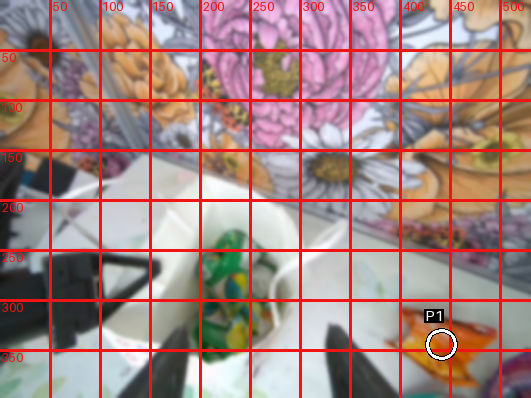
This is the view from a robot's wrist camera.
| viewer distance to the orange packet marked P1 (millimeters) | 358 |
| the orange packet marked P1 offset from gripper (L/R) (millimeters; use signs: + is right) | 301 |
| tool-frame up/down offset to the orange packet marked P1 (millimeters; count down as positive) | 253 |
